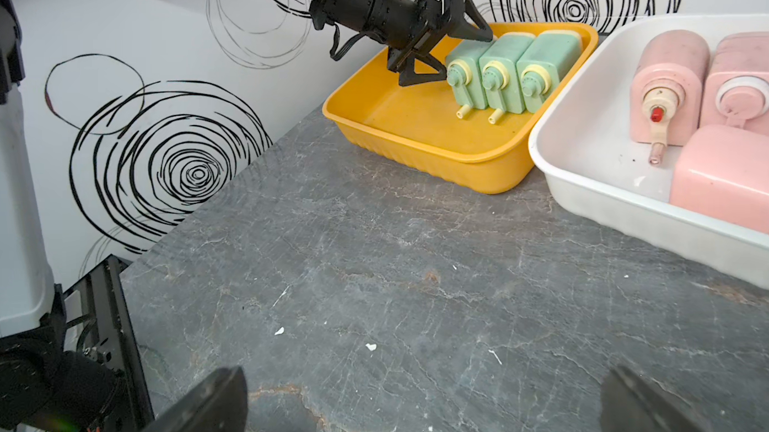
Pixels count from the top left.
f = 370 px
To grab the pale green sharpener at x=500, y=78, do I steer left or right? right
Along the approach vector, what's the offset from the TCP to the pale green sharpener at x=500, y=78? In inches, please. 15.5 in forward.
